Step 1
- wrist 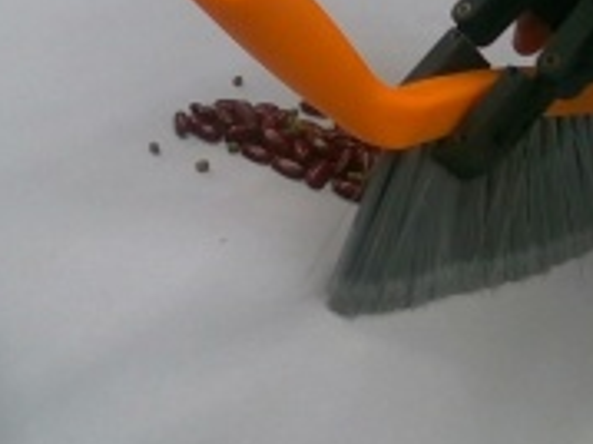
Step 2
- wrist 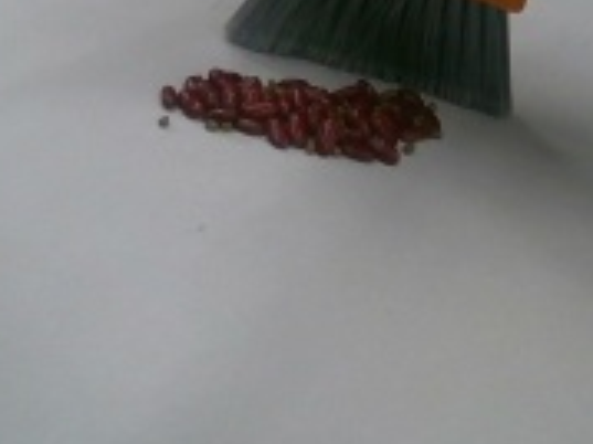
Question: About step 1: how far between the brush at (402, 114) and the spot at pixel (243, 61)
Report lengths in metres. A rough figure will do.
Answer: ~0.15 m

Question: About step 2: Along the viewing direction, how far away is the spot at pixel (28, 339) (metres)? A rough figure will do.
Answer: ~0.21 m

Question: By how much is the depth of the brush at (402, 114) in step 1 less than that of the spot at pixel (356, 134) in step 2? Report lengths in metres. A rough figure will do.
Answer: 0.08 m

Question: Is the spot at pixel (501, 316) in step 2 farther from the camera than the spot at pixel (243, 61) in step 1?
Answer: no

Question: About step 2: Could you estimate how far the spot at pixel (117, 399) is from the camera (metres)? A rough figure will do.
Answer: ~0.20 m

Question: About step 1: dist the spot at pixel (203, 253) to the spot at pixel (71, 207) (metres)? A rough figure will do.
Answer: ~0.05 m

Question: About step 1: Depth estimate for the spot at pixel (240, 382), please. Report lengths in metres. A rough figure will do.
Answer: ~0.22 m

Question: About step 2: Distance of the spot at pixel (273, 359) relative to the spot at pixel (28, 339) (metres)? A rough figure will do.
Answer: ~0.07 m

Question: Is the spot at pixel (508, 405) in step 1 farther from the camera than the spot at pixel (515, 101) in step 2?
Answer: no

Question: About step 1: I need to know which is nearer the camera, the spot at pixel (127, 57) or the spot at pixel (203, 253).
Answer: the spot at pixel (203, 253)

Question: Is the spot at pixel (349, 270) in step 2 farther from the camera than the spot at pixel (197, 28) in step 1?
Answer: no

